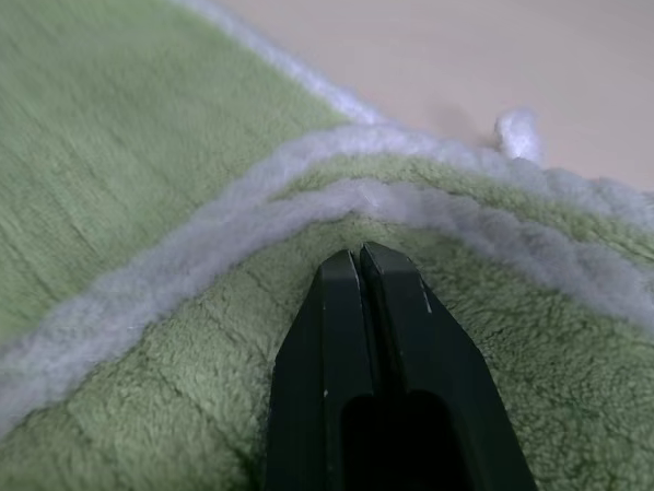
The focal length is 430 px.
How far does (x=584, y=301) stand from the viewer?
8.5cm

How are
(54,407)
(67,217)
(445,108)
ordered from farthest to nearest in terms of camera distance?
(445,108) > (67,217) > (54,407)

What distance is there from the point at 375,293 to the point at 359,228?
0.026m

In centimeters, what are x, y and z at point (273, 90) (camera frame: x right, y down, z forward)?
(-1.6, -4.6, 12.6)

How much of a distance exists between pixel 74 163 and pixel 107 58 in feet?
0.143

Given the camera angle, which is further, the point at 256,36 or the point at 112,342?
the point at 256,36

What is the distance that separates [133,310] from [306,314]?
3.5cm

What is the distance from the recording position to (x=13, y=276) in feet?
0.294

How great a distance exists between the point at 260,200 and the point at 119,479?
0.200 ft

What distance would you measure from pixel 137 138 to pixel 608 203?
116 millimetres

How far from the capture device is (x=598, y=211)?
96 millimetres

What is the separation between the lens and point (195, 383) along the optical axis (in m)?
0.075

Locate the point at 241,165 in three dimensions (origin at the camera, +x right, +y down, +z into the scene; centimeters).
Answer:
(-2.2, -2.0, 10.8)

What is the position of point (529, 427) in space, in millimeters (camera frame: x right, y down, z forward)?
(34, 30, 73)

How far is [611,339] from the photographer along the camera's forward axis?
8.0 centimetres

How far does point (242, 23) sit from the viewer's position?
0.145 metres

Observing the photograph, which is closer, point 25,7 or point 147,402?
point 147,402

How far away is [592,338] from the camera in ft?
0.264

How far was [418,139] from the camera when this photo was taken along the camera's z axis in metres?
0.110

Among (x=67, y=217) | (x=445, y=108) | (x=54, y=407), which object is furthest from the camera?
(x=445, y=108)

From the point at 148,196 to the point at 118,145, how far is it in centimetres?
2.0

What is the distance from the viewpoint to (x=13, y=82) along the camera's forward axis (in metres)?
0.122
